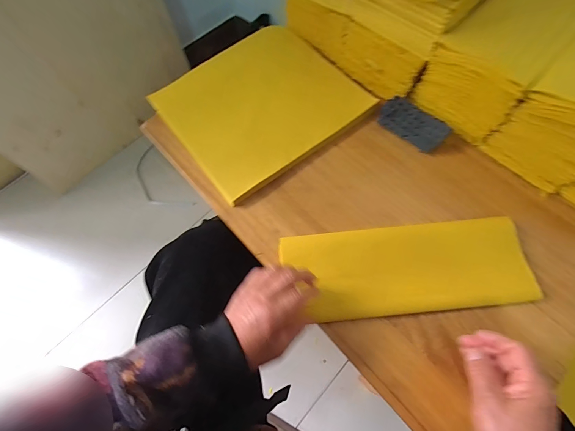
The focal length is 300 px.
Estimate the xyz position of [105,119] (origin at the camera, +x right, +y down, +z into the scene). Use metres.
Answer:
(-0.578, -0.304, 0.947)

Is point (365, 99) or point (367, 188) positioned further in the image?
point (365, 99)

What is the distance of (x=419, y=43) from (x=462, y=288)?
0.35 meters

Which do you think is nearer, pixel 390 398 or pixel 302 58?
pixel 390 398

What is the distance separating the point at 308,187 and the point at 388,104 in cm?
19.8

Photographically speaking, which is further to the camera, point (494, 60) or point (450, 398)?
point (494, 60)

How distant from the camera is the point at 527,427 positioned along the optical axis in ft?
0.79

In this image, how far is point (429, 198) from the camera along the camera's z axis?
43.9cm

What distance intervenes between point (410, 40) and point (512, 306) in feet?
1.29

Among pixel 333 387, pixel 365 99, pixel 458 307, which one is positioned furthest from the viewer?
pixel 333 387

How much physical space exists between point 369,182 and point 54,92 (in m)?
0.91

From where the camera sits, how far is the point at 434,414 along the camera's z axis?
1.095 ft

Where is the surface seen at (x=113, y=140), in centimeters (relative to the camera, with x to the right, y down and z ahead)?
(-58.3, -25.1, 100.0)

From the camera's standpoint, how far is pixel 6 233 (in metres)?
1.02

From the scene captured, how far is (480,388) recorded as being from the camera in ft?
0.89

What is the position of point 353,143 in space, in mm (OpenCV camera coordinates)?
(108, -118, 486)

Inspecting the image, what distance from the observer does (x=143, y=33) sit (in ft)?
3.03

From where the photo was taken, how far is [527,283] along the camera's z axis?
1.223ft

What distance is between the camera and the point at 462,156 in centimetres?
46.9

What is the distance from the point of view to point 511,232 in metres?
0.40

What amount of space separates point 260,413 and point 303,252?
0.23 meters

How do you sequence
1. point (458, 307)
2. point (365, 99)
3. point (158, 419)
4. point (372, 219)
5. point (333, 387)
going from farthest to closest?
point (333, 387)
point (365, 99)
point (372, 219)
point (458, 307)
point (158, 419)

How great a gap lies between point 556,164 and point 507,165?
5.8 centimetres
